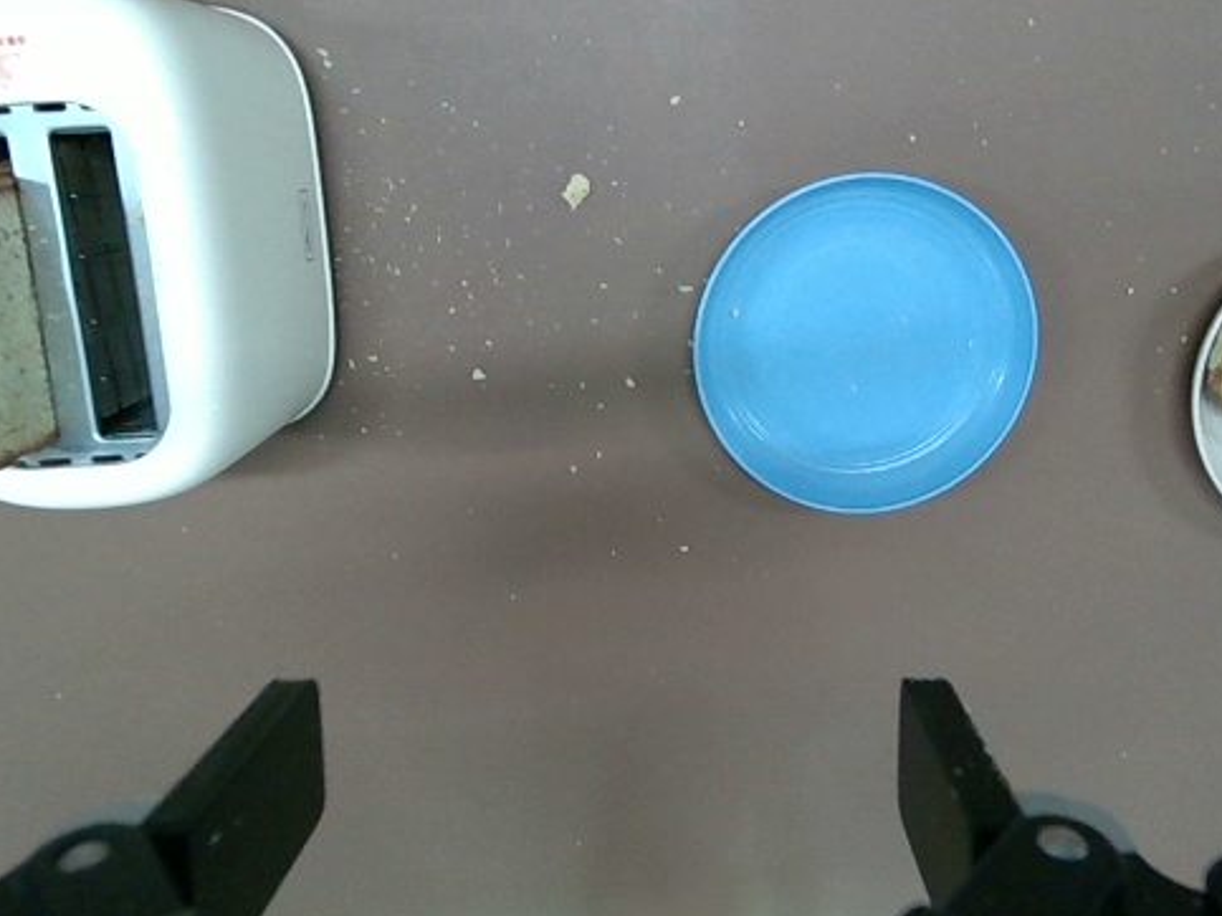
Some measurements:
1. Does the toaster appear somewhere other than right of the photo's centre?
yes
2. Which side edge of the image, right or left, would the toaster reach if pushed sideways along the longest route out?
right
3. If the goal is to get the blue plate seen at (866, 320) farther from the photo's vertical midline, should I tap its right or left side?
left
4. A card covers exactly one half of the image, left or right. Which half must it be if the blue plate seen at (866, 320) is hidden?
right
